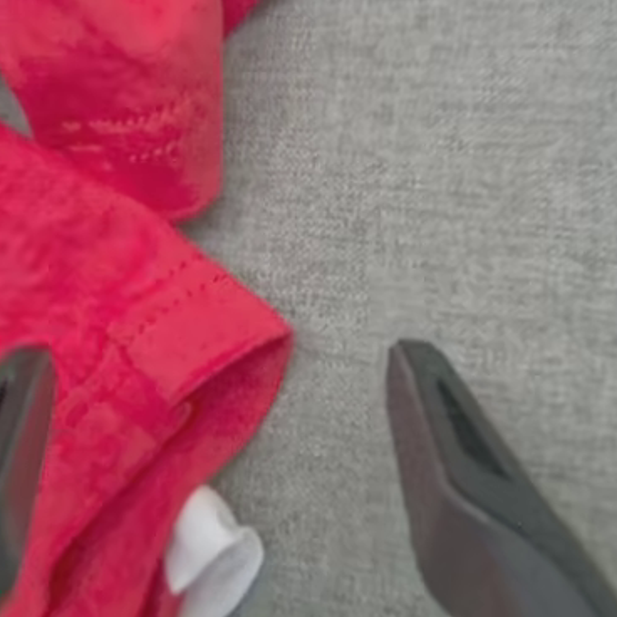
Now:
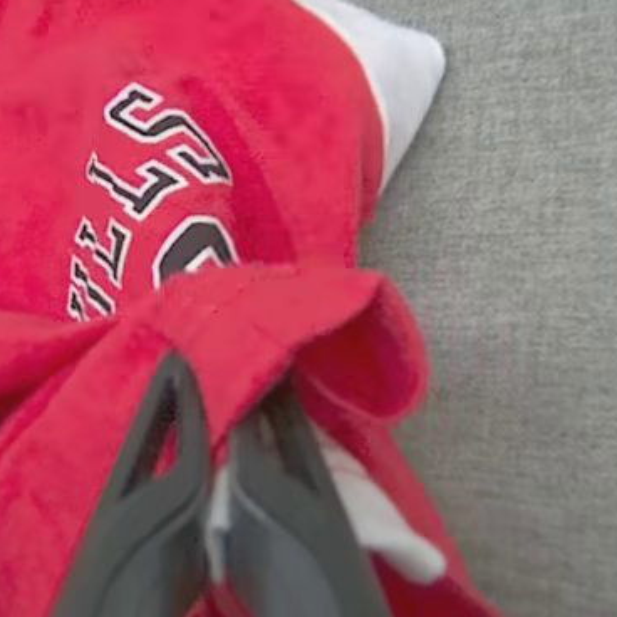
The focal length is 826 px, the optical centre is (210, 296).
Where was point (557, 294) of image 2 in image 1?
out of view
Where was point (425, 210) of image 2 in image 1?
out of view
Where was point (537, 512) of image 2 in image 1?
out of view
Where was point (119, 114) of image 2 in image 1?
out of view
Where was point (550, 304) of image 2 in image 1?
out of view
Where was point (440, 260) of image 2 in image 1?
out of view
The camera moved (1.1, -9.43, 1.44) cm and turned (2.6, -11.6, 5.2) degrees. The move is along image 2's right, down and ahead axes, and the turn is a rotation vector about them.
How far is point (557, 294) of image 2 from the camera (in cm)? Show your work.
Same point in image 1: out of view, so can't triangulate
Depth by eye ≈ 13.1 cm
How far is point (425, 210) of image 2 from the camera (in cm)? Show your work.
Same point in image 1: out of view, so can't triangulate
Depth by eye ≈ 14.6 cm
